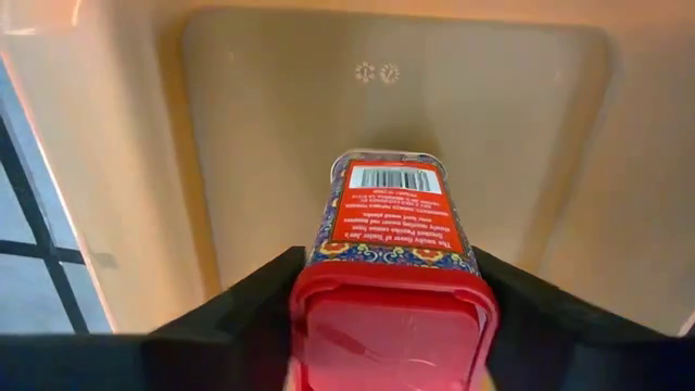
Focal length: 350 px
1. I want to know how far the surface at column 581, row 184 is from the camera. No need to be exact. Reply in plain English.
Seen from the camera, the surface at column 581, row 184 lies at a depth of 0.14 metres.
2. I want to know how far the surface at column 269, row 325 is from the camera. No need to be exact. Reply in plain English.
Seen from the camera, the surface at column 269, row 325 lies at a depth of 0.07 metres.
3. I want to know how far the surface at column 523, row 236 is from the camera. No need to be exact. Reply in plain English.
Seen from the camera, the surface at column 523, row 236 lies at a depth of 0.16 metres.
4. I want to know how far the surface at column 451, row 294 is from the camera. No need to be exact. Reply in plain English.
Seen from the camera, the surface at column 451, row 294 lies at a depth of 0.08 metres.
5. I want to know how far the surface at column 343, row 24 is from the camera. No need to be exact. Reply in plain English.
Seen from the camera, the surface at column 343, row 24 lies at a depth of 0.12 metres.
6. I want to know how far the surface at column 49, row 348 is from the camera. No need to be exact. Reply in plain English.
Seen from the camera, the surface at column 49, row 348 lies at a depth of 0.04 metres.
